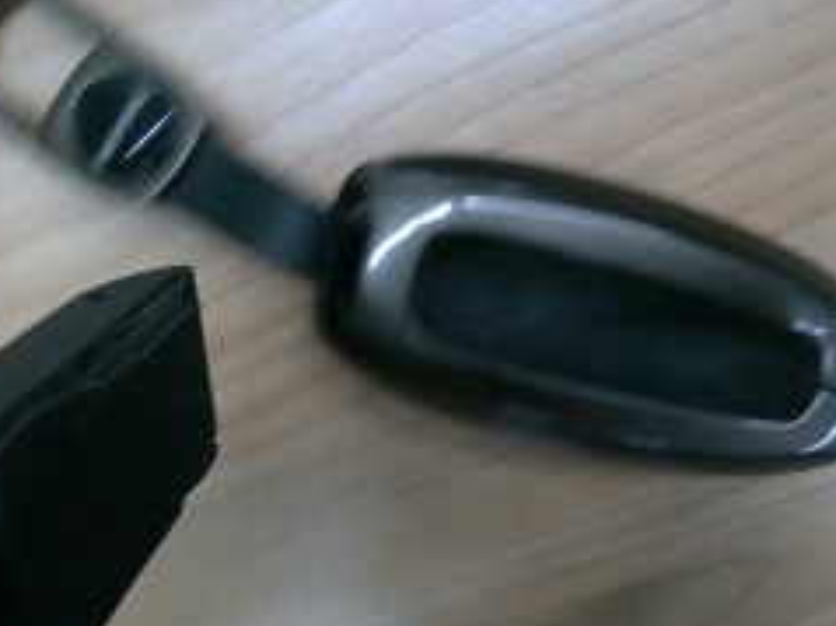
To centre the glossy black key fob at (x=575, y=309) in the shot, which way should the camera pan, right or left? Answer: Right
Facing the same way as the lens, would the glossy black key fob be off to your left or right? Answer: Right
